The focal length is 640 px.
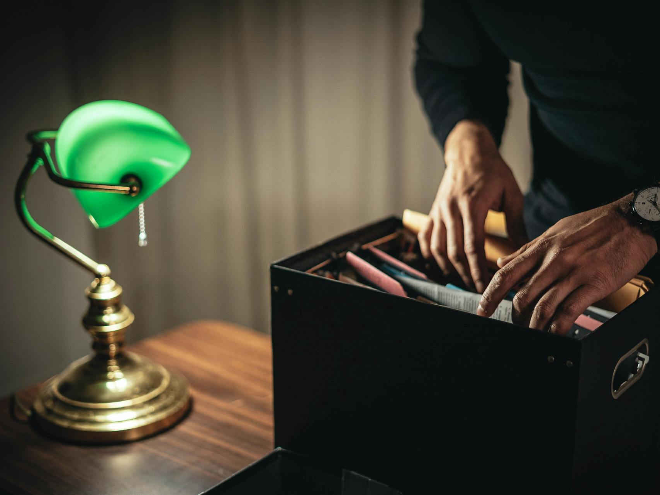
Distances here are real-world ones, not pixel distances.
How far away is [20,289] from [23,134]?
491 millimetres

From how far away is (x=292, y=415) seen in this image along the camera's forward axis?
0.75 meters

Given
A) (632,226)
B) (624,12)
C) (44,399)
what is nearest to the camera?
(632,226)

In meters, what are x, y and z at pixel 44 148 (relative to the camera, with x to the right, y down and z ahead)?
(-0.39, -0.13, 0.87)

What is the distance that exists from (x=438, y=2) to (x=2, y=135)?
4.79 ft

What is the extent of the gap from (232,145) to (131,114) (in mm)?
1269

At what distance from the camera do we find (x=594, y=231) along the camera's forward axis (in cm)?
61

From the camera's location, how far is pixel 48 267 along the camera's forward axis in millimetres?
2156

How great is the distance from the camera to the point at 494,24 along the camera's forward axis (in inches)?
36.6

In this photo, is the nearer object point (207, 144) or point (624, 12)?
point (624, 12)

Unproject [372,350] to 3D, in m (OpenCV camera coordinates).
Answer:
(0.04, 0.10, 0.65)

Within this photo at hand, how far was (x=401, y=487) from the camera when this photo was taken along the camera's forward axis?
26.6 inches

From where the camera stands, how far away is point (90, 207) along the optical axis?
0.86m

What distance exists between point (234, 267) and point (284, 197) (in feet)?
1.14

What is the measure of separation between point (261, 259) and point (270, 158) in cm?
35

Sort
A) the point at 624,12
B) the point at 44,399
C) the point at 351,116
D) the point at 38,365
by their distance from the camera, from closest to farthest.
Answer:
the point at 624,12, the point at 44,399, the point at 351,116, the point at 38,365

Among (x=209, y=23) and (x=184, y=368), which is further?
(x=209, y=23)

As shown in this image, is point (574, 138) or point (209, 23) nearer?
point (574, 138)

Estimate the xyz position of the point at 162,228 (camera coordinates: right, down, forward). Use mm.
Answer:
(-612, -69, 2352)

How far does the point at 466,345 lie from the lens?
1.91ft

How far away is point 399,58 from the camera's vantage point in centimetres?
174

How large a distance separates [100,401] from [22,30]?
1.52 meters

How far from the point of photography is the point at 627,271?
0.60m
